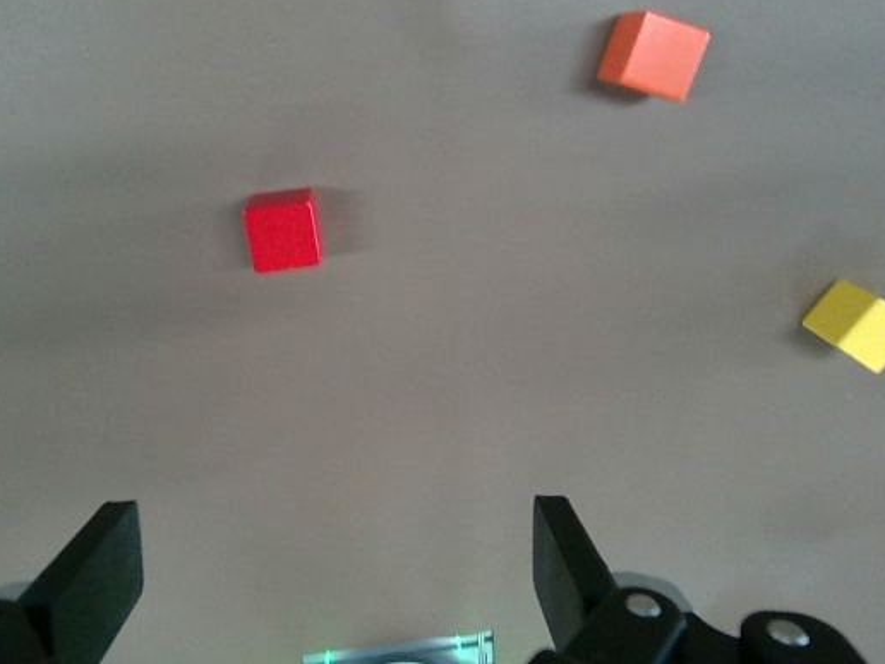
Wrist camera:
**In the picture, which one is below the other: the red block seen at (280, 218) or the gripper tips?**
the gripper tips

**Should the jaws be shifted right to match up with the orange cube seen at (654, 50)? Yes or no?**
yes

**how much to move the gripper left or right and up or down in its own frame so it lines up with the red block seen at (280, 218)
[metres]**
left by 0.062 metres, up by 0.064 metres

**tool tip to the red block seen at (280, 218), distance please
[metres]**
0.324 metres

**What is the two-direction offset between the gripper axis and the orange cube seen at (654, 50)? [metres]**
right by 0.193 metres, up by 0.178 metres

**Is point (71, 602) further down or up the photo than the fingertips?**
down

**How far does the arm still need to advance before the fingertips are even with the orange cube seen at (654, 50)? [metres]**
0.298 metres

